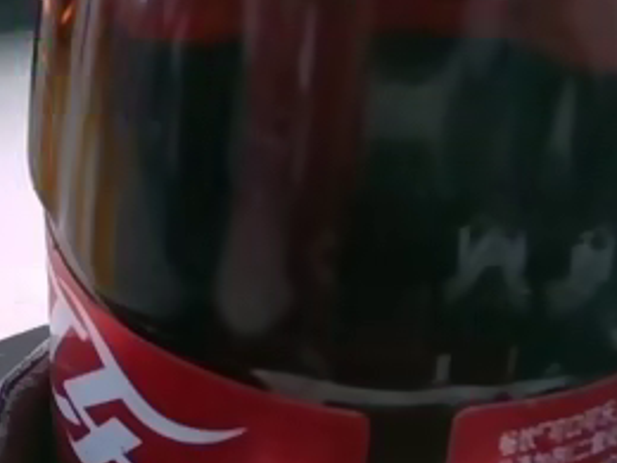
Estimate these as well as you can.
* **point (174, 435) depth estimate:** 5.7 cm.
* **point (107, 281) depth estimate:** 5.7 cm.
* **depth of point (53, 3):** 6.3 cm.
